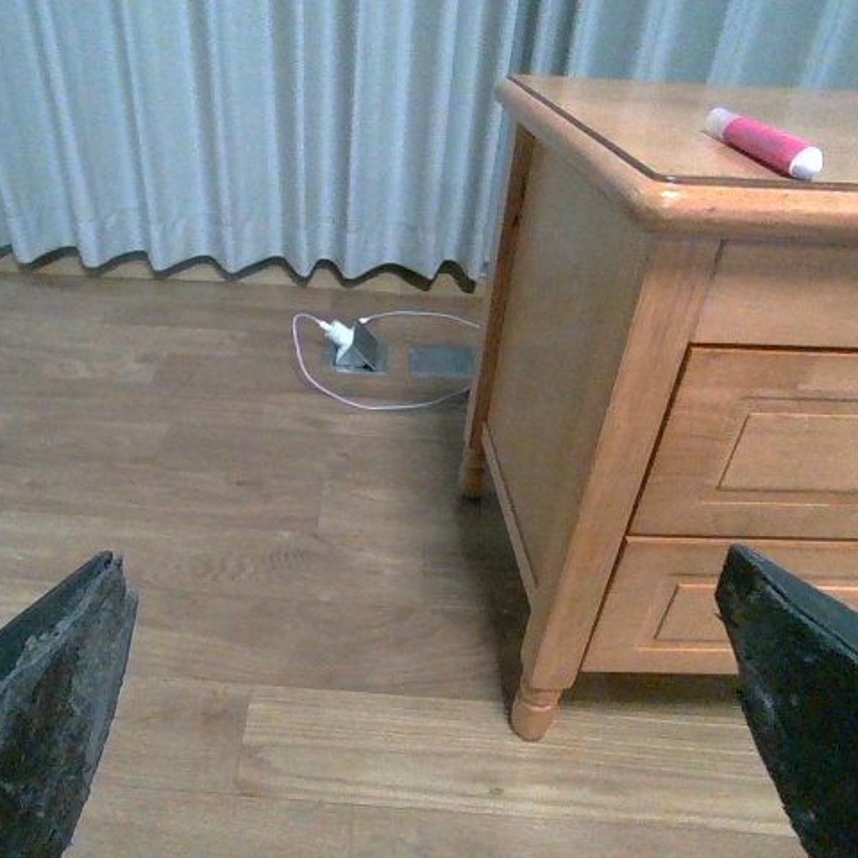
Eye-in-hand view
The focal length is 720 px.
Query: The pink marker at pixel (785, 152) — how far ahead of the fingertips along the approach axis in inches?
Result: 13 inches
Query: Estimate the sideways and vertical offset of the pink marker at pixel (785, 152) from the gripper's line of sight. Measure in inches.
Result: 9 inches right / 0 inches up
